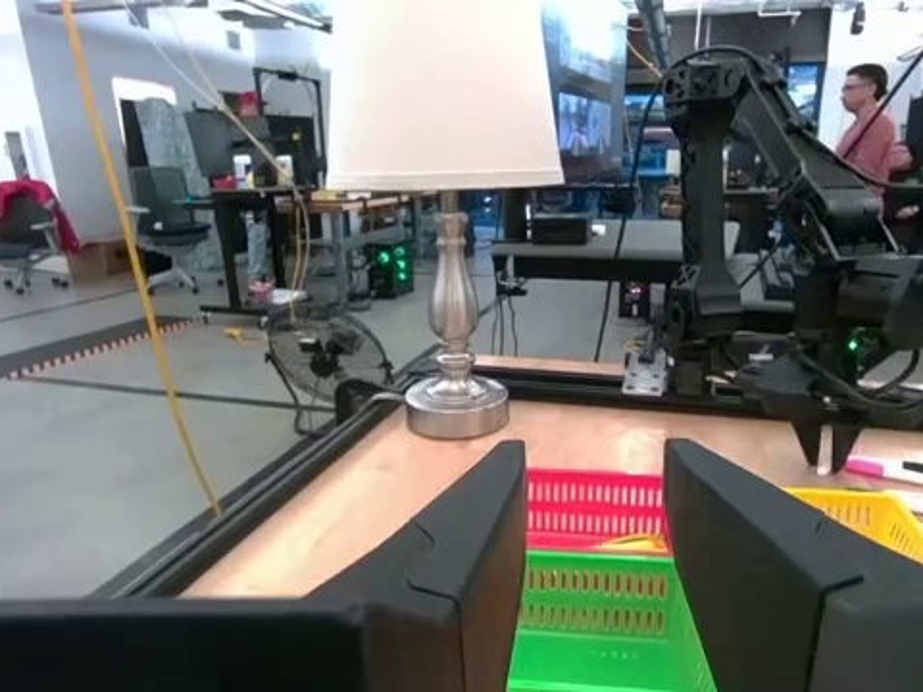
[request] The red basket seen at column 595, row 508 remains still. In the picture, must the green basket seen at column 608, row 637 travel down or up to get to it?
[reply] up
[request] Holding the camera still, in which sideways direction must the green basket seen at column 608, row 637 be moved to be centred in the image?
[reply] left
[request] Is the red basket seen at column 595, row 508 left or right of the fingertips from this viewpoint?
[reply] right
